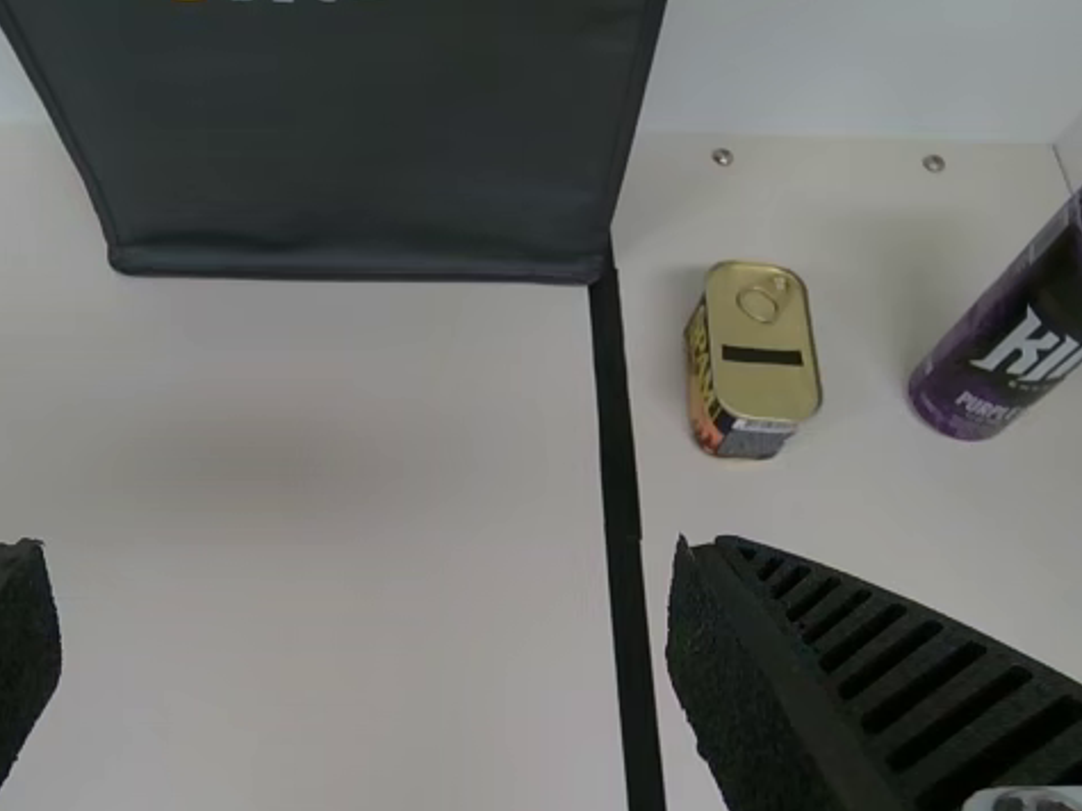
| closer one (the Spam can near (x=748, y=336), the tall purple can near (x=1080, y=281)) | The tall purple can. |
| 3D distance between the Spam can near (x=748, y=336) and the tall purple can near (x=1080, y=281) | 14.5 cm. |
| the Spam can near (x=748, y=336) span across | 6.4 cm. |
